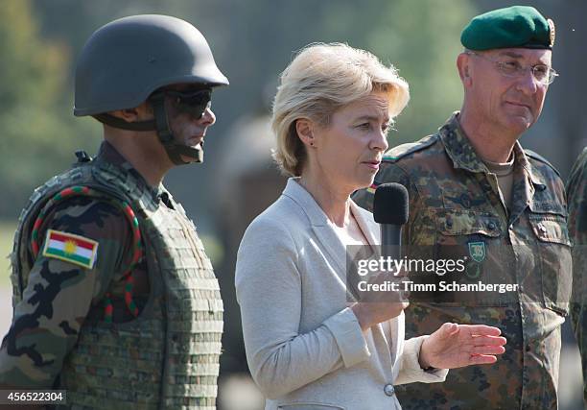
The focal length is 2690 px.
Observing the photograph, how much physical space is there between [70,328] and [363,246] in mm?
1605

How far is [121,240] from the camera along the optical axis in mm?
8020

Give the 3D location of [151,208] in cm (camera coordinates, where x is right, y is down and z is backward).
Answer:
(-44, 1, -835)

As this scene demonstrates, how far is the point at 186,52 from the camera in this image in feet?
28.6

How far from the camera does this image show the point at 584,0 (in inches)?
971

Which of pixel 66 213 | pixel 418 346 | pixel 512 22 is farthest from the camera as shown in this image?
pixel 512 22

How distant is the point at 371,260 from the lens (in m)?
8.90

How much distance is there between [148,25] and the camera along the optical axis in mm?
8807

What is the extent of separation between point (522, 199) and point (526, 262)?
33cm

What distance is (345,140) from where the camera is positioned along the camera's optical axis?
29.6 ft

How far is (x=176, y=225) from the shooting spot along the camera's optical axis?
8537 millimetres

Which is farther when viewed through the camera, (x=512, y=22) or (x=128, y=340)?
(x=512, y=22)

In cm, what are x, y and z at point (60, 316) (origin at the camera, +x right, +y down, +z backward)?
(-67, 32, -777)

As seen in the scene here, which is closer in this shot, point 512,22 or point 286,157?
point 286,157

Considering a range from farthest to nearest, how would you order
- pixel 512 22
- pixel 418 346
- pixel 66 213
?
1. pixel 512 22
2. pixel 418 346
3. pixel 66 213

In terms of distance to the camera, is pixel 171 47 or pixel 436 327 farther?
pixel 436 327

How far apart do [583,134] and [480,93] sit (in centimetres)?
1593

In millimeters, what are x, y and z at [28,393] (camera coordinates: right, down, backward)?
(-767, 544, -7780)

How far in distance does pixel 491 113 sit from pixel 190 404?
10.9ft

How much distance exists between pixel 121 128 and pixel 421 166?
2.71 meters

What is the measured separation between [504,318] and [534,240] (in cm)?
45

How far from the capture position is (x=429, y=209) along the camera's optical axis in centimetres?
1090

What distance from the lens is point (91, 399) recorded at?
805 cm
